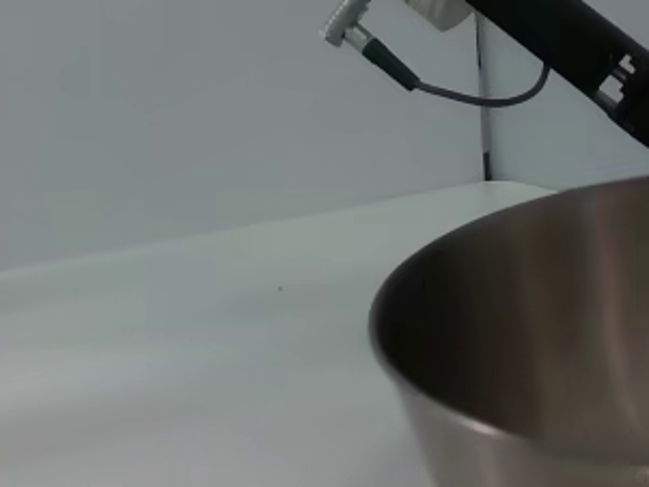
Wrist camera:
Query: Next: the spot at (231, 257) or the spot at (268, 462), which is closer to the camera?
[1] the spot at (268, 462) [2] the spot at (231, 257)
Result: 1
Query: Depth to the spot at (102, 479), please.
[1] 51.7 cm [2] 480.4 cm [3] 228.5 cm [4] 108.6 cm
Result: 1
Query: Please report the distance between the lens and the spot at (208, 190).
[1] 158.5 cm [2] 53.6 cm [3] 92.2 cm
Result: 3
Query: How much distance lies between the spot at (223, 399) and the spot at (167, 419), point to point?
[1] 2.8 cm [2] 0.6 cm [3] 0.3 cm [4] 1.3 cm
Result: 1
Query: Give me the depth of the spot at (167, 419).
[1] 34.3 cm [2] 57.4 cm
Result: 2
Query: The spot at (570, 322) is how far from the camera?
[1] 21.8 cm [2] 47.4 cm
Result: 2
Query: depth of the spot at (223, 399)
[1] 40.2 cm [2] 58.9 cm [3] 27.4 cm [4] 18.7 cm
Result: 2
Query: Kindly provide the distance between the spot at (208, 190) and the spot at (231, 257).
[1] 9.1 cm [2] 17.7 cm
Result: 1
